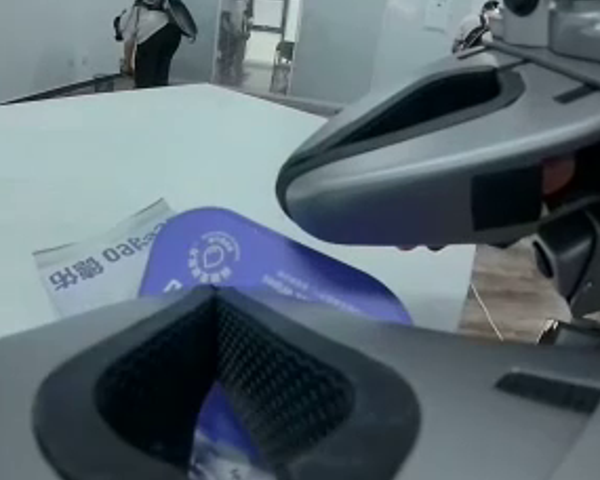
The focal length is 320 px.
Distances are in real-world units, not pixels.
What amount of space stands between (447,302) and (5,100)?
3308 mm

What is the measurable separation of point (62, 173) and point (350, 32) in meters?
4.225

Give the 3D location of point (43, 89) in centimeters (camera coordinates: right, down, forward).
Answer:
(-253.1, -137.8, 224.0)

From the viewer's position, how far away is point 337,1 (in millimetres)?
3284

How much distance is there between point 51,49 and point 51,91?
457 mm

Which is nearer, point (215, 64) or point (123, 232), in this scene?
point (123, 232)

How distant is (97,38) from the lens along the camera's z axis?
2.719 m

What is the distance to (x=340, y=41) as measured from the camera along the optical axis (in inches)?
140.93

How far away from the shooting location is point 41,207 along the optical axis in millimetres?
189

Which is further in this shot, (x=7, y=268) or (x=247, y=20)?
(x=247, y=20)

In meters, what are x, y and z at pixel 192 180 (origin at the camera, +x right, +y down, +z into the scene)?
(-0.097, -0.052, 0.277)

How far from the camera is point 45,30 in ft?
6.286

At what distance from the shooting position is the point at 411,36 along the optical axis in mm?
3540

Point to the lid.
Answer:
(260, 262)

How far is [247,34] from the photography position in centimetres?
356.2

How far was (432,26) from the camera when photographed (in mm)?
3462

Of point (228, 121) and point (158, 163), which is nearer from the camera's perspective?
point (158, 163)

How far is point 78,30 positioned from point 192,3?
64.66 inches
